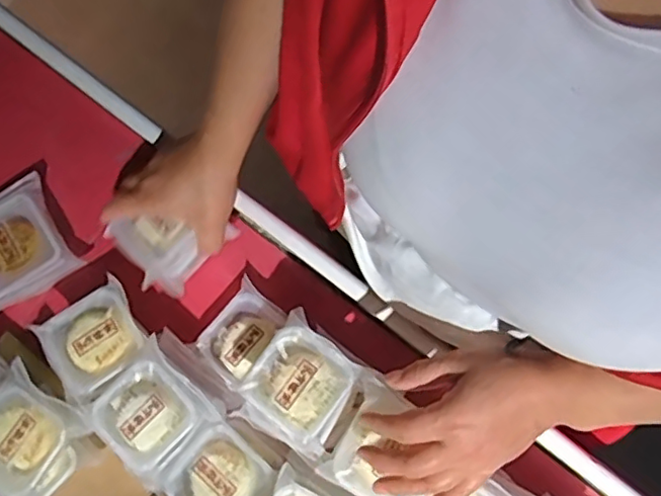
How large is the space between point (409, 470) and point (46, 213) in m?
0.442

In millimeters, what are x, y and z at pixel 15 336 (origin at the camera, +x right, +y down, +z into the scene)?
(-322, 91, 616)

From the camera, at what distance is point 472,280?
26.6 cm

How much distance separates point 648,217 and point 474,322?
249 mm

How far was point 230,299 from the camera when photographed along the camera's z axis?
23.75 inches

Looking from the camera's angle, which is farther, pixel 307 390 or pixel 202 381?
pixel 202 381

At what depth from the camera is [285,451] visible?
1.789 ft

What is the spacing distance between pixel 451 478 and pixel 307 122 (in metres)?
0.279

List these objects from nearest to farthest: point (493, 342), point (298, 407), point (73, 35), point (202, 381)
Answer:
point (493, 342)
point (298, 407)
point (202, 381)
point (73, 35)

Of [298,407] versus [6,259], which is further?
[6,259]

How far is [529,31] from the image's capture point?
0.212m

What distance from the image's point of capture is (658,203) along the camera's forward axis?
0.209 meters

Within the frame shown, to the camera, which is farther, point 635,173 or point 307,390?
point 307,390

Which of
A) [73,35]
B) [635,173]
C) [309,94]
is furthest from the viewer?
[73,35]

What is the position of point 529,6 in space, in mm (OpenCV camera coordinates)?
(69, -84, 208)

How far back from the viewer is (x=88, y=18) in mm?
1688

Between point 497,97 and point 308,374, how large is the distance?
13.37 inches

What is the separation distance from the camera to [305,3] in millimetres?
316

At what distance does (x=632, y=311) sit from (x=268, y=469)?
37.9 centimetres

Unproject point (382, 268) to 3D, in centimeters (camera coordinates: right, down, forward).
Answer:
(4.4, 1.8, 51.2)

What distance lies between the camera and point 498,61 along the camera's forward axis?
221 millimetres

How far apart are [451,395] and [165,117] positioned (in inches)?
64.38

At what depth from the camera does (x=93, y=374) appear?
55.3cm
